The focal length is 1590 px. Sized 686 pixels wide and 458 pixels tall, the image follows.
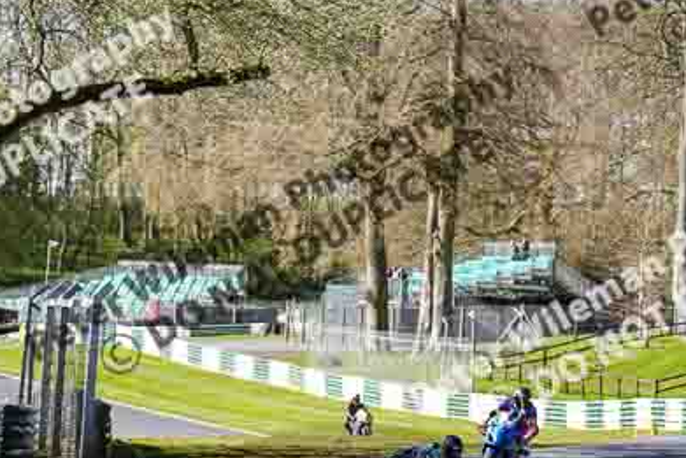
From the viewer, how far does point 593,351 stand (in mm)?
53616

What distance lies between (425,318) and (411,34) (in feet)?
31.0

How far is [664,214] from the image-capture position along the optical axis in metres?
62.6

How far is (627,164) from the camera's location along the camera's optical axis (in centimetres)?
6671

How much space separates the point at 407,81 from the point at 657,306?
14.8 m

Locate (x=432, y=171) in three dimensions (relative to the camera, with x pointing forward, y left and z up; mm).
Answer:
(46736, -2634, 1702)

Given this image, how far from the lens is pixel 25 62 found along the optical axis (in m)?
26.5

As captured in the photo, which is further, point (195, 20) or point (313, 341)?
point (313, 341)

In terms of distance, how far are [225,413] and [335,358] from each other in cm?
760

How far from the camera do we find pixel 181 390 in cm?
5268

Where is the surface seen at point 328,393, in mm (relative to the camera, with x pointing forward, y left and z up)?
(51419, 455, -5351)

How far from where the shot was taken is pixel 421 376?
4891 cm

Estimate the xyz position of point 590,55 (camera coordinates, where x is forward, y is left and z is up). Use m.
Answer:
(50.85, -7.92, 5.56)

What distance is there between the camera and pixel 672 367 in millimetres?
50376

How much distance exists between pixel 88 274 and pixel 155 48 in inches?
2092

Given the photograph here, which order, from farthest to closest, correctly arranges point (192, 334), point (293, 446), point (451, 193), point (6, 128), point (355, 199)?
point (192, 334), point (355, 199), point (451, 193), point (293, 446), point (6, 128)

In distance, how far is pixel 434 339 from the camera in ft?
161

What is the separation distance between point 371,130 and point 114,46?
23049 mm

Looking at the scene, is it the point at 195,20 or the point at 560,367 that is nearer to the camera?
the point at 195,20

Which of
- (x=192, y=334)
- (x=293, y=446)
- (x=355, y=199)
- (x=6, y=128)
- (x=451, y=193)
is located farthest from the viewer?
(x=192, y=334)

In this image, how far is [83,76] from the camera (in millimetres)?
25614

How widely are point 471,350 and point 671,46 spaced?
1162 cm
